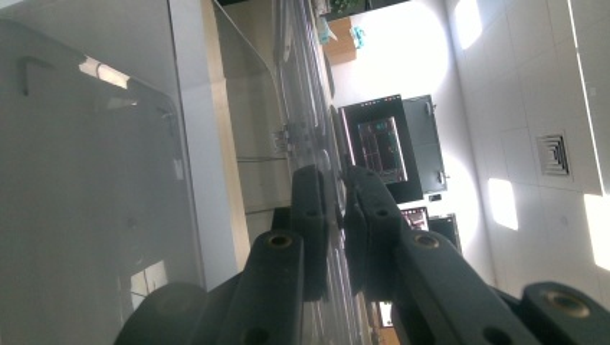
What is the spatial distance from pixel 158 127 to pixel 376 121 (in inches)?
62.62

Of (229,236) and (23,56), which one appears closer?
(23,56)

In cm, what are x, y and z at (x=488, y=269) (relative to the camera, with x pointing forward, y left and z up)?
(376.7, -223.2, -118.7)

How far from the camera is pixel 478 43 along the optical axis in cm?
337.1

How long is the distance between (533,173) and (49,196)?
3491mm

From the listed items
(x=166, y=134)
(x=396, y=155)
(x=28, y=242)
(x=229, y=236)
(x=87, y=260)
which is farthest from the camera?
(x=396, y=155)

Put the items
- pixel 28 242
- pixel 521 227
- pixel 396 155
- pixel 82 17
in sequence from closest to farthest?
1. pixel 28 242
2. pixel 82 17
3. pixel 396 155
4. pixel 521 227

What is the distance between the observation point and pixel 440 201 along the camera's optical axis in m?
3.864

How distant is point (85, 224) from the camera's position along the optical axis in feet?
0.587

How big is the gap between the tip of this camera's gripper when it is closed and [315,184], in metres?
0.023

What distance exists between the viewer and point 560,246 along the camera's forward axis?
2.647m

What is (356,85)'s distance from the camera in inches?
157.27

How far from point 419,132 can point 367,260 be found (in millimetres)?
4116

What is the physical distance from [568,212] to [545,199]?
24.6 cm

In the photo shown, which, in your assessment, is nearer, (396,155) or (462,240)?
(396,155)

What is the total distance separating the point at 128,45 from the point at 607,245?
3.073 meters

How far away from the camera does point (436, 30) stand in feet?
12.746

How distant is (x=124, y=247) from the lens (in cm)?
20.4

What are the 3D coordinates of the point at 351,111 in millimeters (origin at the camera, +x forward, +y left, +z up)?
(1773, -268, 343)

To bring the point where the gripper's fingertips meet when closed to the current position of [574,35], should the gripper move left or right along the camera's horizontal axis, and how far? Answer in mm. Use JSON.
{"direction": "right", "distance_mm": 1891}

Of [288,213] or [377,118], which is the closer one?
[288,213]

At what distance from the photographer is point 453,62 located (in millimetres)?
3842

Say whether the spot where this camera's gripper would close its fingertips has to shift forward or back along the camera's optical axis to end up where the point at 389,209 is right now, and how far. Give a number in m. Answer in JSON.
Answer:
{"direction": "back", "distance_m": 0.036}

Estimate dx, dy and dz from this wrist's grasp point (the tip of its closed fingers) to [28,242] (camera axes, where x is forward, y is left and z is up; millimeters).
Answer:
(35, 140, -27)

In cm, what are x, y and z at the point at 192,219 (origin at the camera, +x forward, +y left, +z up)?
(28.8, 10.4, -4.4)

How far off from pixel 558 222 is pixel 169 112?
3.294 m

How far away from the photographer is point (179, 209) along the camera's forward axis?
0.271m
